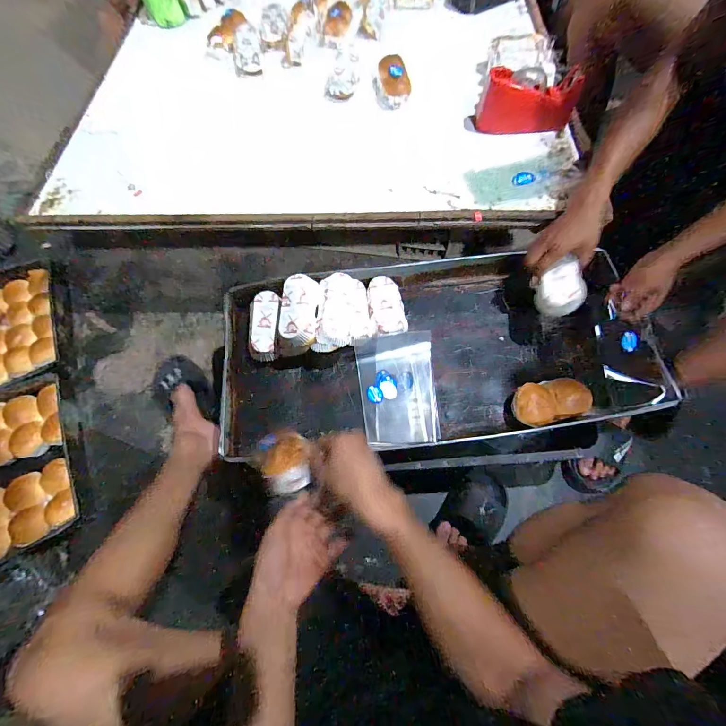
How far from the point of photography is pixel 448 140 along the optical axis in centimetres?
82.3

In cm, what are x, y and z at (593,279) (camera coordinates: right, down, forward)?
(50.3, -18.2, 74.9)

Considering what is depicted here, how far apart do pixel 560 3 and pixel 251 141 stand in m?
1.30

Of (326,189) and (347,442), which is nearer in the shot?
(347,442)

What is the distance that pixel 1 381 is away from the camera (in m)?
0.84

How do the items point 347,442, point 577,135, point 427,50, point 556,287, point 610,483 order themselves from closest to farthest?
point 347,442 → point 556,287 → point 610,483 → point 577,135 → point 427,50

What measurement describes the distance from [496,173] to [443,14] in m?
0.72

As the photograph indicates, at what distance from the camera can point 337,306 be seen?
0.64m

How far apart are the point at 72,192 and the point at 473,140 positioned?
0.92m

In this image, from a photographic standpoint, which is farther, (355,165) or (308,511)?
(355,165)

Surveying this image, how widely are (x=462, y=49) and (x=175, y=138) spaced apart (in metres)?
0.83

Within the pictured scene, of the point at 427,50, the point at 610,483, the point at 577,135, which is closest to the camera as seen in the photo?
the point at 610,483

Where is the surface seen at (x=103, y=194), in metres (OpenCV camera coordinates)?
(-0.566, -0.366, 0.749)

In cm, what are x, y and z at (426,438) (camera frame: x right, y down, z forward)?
(11.9, 14.1, 64.5)

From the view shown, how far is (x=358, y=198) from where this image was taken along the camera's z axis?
0.73 m

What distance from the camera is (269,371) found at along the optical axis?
70.5 centimetres

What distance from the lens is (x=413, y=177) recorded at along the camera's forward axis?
0.77m

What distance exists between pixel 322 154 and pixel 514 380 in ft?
2.19

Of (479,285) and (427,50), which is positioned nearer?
(479,285)

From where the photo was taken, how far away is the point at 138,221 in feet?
2.31

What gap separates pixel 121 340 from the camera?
36.39 inches

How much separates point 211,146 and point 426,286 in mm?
609

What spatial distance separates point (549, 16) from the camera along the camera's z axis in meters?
1.32
